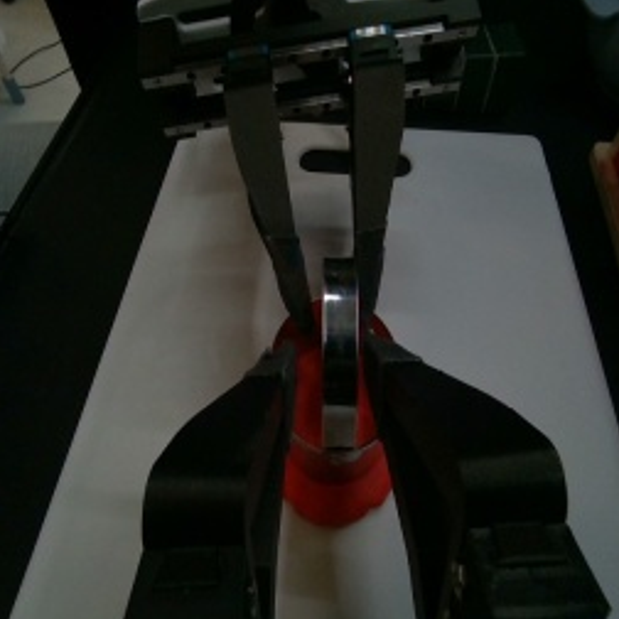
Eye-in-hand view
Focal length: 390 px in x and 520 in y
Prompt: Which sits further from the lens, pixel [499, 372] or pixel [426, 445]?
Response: The more distant is pixel [499, 372].

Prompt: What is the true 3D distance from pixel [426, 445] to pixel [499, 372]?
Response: Somewhere around 0.143 metres.

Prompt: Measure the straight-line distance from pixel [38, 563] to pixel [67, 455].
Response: roughly 0.037 metres

